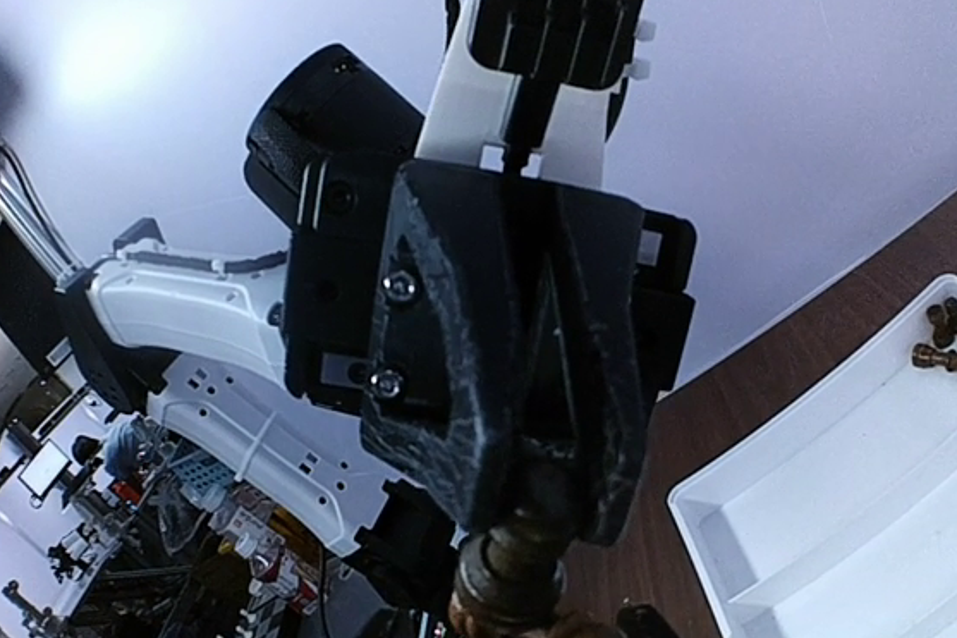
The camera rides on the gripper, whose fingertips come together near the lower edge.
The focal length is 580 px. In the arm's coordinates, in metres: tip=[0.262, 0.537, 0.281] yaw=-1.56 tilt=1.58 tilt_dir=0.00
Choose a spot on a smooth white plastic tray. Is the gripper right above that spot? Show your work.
Smooth white plastic tray: at (865, 542)
Spot straight below the gripper: below the image
Error right in the image ≈ 0.075 m
Error up in the image ≈ 0.154 m
Image right, in the arm's axes = (cos(yaw), sin(yaw)) = (cos(-1.56), sin(-1.56)) = (0.011, -1.000)
Image up, in the arm's axes = (-sin(yaw), cos(yaw)) = (1.000, 0.011)
Move = error right · image right + error up · image up = 0.075 · (0.011, -1.000) + 0.154 · (1.000, 0.011) = (0.155, -0.073) m
Target = tip + move = (0.262, 0.537) + (0.155, -0.073) = (0.417, 0.464) m
Length of the move = √(0.155² + (-0.073)²) = 0.171 m
Lined up (within 0.02 m)? 0.171 ≥ 0.02, so no
